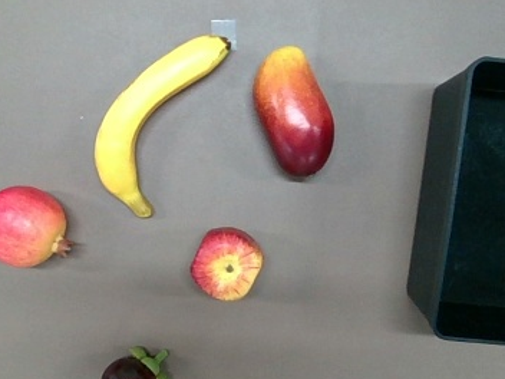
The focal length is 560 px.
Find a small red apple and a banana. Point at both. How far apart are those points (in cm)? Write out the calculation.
Small red apple: pixel (228, 261), depth ≈ 51.4 cm
Banana: pixel (195, 58), depth ≈ 51.3 cm
Gap in the image plane ≈ 19.1 cm
Depth gap = 51.4 - 51.3 = 0.1 cm
Total distance = √(gap in the image plane² + depth gap²) = √(19.1² + 0.1²) = 19.1 cm
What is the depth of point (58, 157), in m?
0.561
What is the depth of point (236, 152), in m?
0.560
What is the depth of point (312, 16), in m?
0.541
